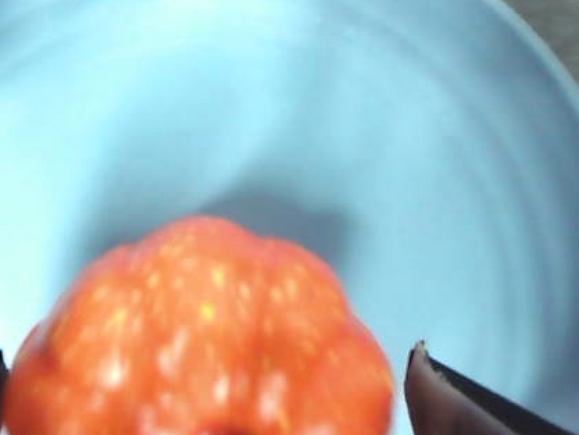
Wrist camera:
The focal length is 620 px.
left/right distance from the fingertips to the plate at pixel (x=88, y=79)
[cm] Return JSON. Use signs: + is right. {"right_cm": -3.1}
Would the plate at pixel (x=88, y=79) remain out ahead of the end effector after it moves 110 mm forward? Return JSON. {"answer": false}
